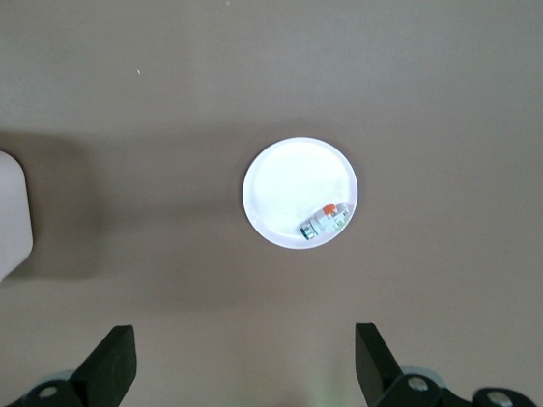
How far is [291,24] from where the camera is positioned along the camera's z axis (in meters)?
0.54

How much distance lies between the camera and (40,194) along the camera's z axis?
61.0 centimetres

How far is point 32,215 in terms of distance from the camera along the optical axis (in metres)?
0.62

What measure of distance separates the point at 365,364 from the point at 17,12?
66.1 centimetres

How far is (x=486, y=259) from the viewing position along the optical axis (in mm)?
656

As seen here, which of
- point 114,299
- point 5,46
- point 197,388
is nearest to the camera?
point 5,46

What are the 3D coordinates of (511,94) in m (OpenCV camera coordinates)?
(0.375, -0.171, 0.576)

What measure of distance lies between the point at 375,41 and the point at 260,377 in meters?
0.62

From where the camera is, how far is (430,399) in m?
0.10

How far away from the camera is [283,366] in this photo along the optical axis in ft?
2.34

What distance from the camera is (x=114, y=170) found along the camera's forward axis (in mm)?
601

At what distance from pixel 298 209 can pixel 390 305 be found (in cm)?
25.1

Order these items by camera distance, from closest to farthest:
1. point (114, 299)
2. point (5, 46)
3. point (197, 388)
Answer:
point (5, 46) < point (114, 299) < point (197, 388)

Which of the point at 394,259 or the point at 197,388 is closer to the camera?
the point at 394,259

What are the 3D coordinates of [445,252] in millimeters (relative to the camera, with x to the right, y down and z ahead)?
(303, 85, 651)

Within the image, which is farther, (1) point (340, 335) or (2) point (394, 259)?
(1) point (340, 335)

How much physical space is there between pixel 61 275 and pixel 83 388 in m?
0.63

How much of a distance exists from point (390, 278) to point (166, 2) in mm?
574

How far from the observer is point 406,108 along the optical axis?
58.0 centimetres

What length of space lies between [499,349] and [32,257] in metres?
0.87

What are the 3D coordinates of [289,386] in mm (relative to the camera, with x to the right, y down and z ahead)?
(34, 353, 725)

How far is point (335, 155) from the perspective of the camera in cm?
59.3

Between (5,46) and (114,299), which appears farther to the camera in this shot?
(114,299)
